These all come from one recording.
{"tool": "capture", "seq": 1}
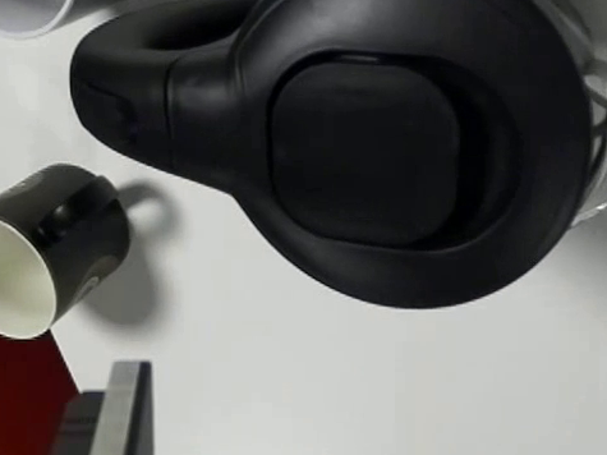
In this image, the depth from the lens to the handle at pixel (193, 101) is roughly 272 mm.
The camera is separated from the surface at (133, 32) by 320 mm.
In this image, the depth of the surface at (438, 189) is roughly 247 mm.
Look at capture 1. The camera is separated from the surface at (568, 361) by 510 mm.
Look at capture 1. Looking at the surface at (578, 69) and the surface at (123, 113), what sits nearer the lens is the surface at (578, 69).
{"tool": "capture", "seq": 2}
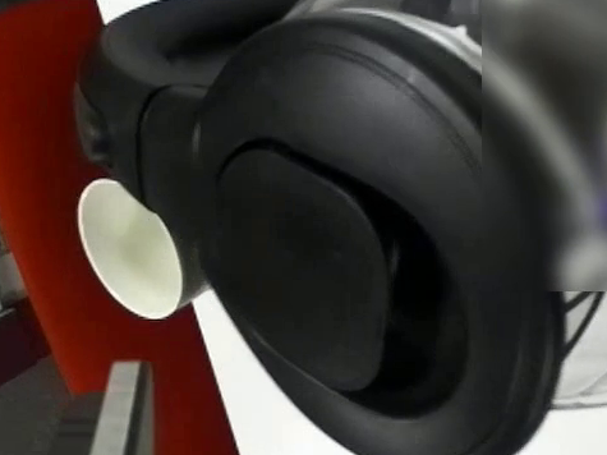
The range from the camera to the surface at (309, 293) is 203 mm.
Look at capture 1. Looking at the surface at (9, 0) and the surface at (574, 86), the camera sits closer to the surface at (574, 86).
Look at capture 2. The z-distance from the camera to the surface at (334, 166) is 189 mm.
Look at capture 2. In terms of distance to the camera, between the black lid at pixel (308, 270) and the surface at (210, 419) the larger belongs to the surface at (210, 419).
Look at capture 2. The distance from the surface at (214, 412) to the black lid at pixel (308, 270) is 603 mm.
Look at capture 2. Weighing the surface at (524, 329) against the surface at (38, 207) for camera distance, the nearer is the surface at (524, 329).
